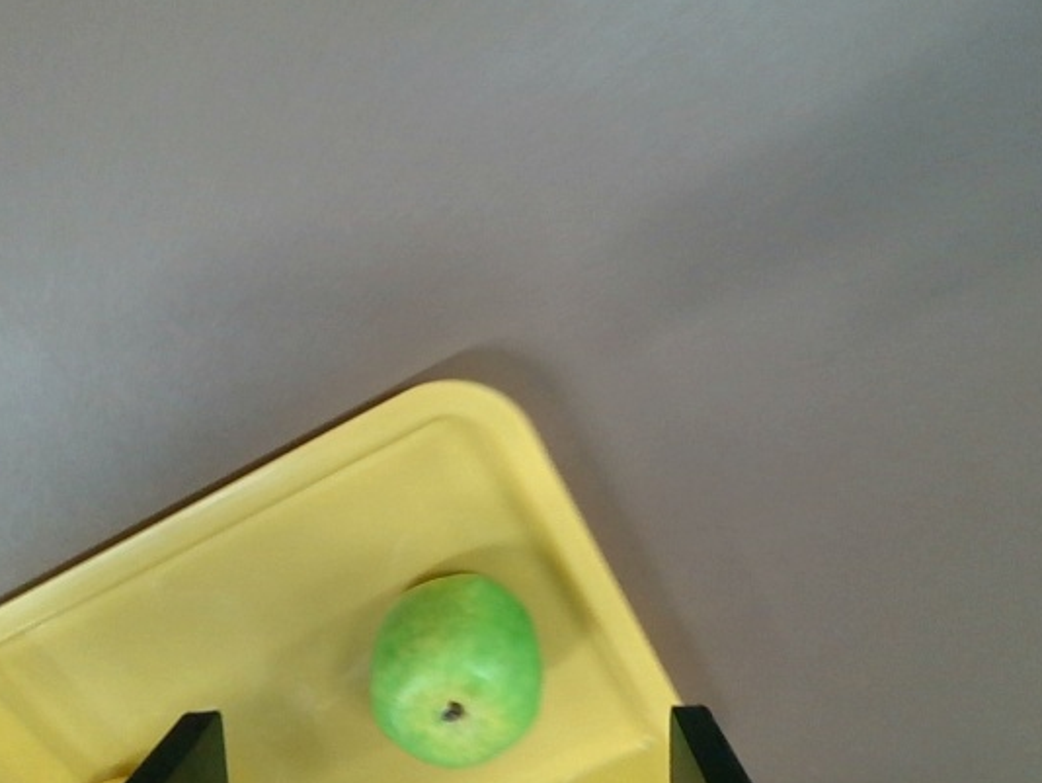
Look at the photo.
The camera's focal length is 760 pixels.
(1) How wide is the apple from the gripper's point of view? A rough figure will do.
Solution: roughly 3 inches
(2) distance from camera to the apple? A rough figure will do.
Solution: Its depth is about 12 inches.
(3) I'm wondering how far the tray @ (611, 584) is from the apple @ (455, 670). A rough figure will do.
Solution: 3 inches
(4) What's the range from the camera to the tray? A rough figure will do.
Solution: Its depth is about 13 inches.
